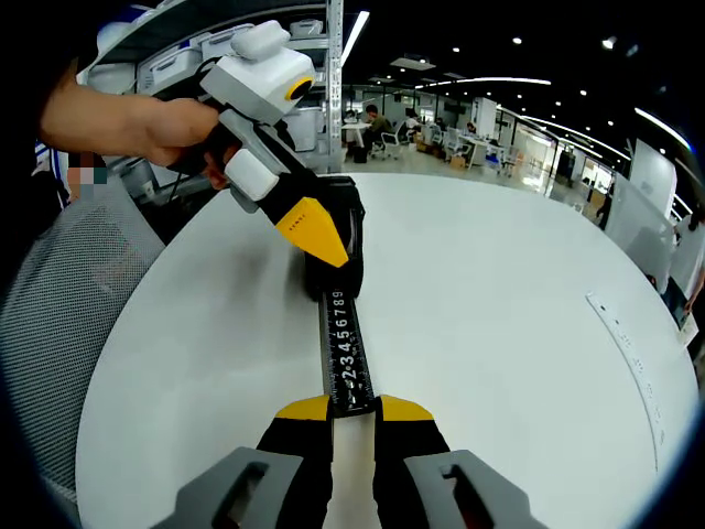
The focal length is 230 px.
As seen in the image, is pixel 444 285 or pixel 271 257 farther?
pixel 271 257

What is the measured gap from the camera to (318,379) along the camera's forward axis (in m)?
0.137

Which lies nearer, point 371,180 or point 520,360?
point 520,360

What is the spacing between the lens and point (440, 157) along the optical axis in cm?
399.0

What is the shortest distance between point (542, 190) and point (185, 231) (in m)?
5.364

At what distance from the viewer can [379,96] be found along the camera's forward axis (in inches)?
168.99

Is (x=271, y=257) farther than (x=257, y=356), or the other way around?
(x=271, y=257)

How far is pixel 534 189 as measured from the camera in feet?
11.011

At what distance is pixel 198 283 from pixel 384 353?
194 mm

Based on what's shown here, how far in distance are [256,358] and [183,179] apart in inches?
48.62

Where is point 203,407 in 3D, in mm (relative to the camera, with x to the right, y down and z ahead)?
(-98, 82, 111)

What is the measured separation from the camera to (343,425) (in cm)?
11.3

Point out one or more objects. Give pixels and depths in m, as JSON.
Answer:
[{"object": "dark blade", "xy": [343, 346], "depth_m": 0.138}]

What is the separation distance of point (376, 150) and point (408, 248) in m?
4.053

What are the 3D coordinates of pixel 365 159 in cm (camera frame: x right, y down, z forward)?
(16.2, -199.3, 345.4)

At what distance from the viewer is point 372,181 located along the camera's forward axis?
44.7cm

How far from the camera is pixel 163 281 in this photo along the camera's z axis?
0.671 ft

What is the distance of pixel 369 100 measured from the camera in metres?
4.328
